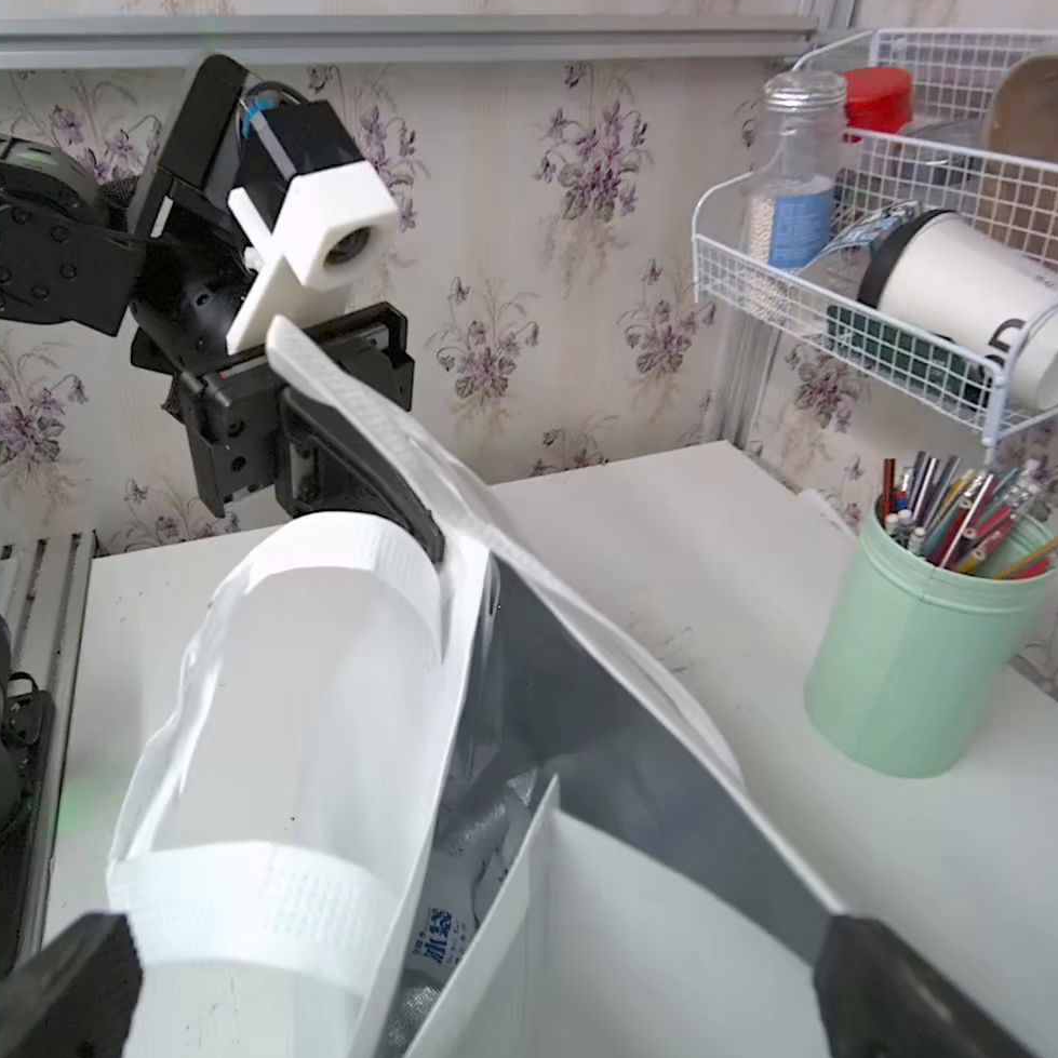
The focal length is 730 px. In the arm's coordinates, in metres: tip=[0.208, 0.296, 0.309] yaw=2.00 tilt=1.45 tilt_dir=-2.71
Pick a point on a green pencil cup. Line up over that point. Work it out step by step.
Green pencil cup: at (922, 637)
Going straight down, the gripper lands: below the image
Error right in the image ≈ 0.274 m
Error up in the image ≈ 0.287 m
Image right, in the arm's axes = (cos(yaw), sin(yaw)) = (cos(2.00), sin(2.00)) = (-0.416, 0.909)
Image up, in the arm's axes = (-sin(yaw), cos(yaw)) = (-0.909, -0.416)
Move = error right × image right + error up × image up = 0.274 × (-0.416, 0.909) + 0.287 × (-0.909, -0.416) = (-0.375, 0.130) m
Goal = tip + move = (0.208, 0.296) + (-0.375, 0.130) = (-0.167, 0.426) m
Distance to move = √((-0.375)² + 0.130²) = 0.397 m
Lined up before the move (within 0.02 m)? 0.397 ≥ 0.02, so no
